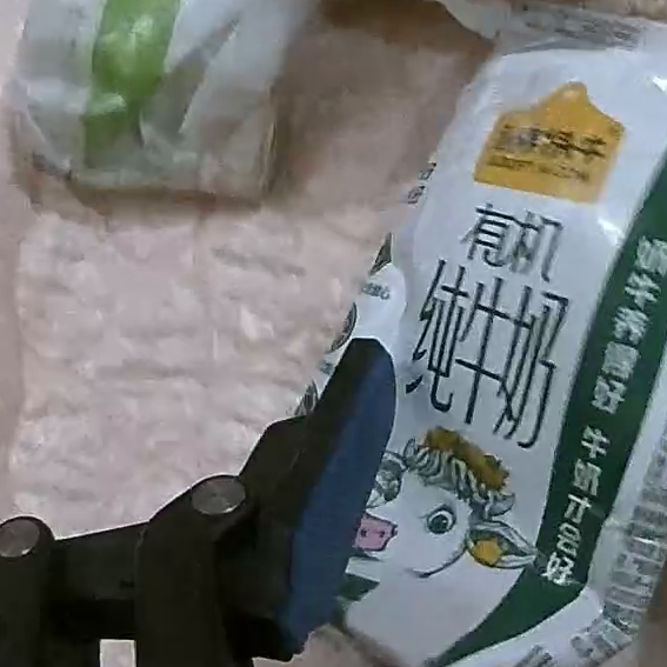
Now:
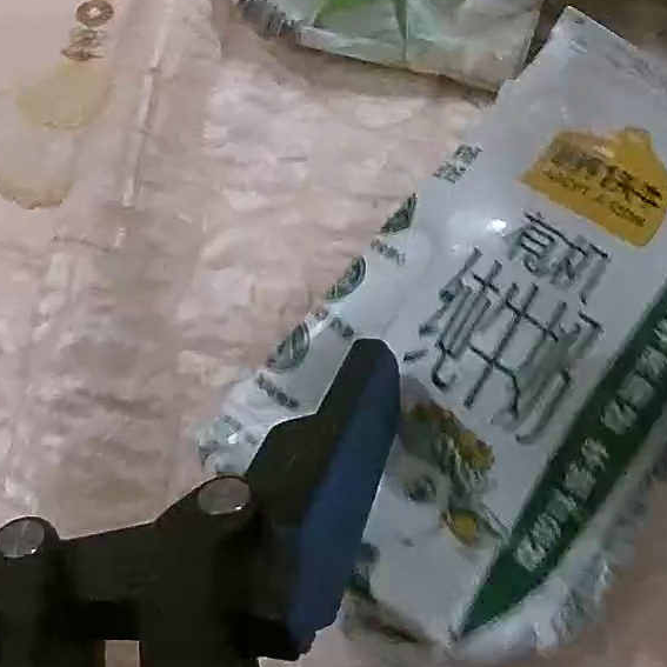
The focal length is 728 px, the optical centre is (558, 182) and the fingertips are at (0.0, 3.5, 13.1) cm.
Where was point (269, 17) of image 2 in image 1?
[52, 167]
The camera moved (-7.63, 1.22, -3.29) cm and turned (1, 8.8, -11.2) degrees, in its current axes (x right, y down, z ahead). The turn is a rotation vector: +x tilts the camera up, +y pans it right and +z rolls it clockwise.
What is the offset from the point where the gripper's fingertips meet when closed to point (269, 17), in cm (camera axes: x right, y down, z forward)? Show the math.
In image 1: (52, 167)
Lens distortion: too large to triangulate
Estimated depth ~ 16.5 cm
Right of the camera ~ -7.1 cm
Down from the camera ~ -4.1 cm
Offset = (right, down, depth) - fingertips = (-7.1, -4.1, 16.5) - (0.0, 3.5, 13.1) = (-7.1, -7.6, 3.4) cm
Would closing now pinch that exact spot? no
